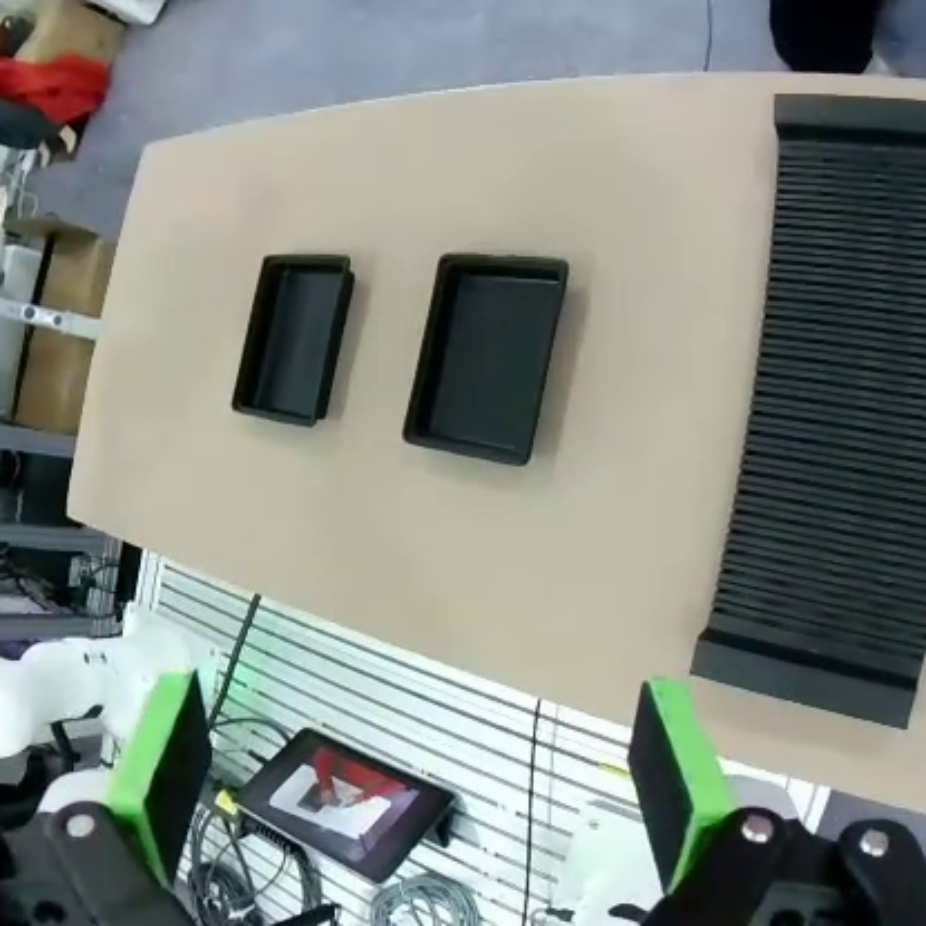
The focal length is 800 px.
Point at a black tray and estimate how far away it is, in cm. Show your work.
Pixel: (476, 404)
Edge pixels: (422, 339), (546, 365)
Size in pixels = √((546 - 422)² + (365 - 339)²) = 127 px
Physical size ≈ 12.6 cm
Distance from the camera = focal length × physical size / size in pixels = 800 × 12.6 / 127 = 79.4 cm
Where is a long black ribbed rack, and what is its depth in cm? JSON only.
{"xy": [846, 489], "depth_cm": 54.3}
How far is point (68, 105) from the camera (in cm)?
280.2
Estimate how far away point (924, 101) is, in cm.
49.3
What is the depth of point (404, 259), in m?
0.832
